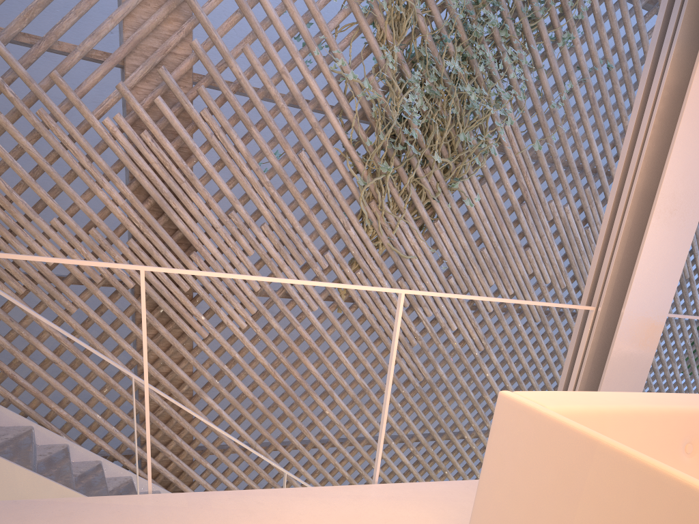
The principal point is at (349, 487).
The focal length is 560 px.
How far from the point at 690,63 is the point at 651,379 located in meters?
3.07

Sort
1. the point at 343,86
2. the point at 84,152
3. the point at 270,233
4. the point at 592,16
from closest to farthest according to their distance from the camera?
the point at 270,233
the point at 84,152
the point at 343,86
the point at 592,16

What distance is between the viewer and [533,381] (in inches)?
138

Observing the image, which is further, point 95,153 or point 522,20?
point 522,20

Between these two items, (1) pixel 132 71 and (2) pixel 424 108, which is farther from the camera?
(2) pixel 424 108

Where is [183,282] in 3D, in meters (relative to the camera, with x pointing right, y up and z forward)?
(-0.70, 0.87, 2.39)

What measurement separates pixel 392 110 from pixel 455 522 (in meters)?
2.02

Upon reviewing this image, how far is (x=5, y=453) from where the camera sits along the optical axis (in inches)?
80.8

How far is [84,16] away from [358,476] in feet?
9.59

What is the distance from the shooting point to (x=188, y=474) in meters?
2.81

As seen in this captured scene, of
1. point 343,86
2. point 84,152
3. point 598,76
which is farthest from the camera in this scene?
point 343,86

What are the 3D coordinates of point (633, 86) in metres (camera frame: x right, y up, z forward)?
(1.53, 2.17, 3.03)

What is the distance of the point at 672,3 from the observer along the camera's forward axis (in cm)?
126

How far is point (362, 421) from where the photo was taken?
467 centimetres

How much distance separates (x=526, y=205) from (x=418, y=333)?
2.89 feet

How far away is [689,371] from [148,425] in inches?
171

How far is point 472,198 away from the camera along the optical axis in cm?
282

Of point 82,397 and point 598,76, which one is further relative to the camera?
point 82,397

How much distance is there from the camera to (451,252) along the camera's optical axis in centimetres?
288

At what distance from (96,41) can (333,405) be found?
173 cm

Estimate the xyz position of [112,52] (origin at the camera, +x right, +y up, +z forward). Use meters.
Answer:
(-1.33, 2.45, 3.16)

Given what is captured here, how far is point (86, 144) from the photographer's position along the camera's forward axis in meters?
2.05

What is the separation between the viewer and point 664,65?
1277 mm
